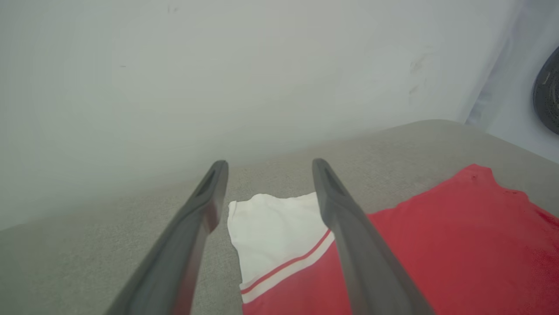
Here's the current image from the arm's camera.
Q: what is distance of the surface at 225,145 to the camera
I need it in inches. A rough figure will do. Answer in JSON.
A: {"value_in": 22}
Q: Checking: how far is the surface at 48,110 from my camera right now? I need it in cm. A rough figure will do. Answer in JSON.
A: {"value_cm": 38}
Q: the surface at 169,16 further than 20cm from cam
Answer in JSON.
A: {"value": true}
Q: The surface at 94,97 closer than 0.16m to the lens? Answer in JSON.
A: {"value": false}
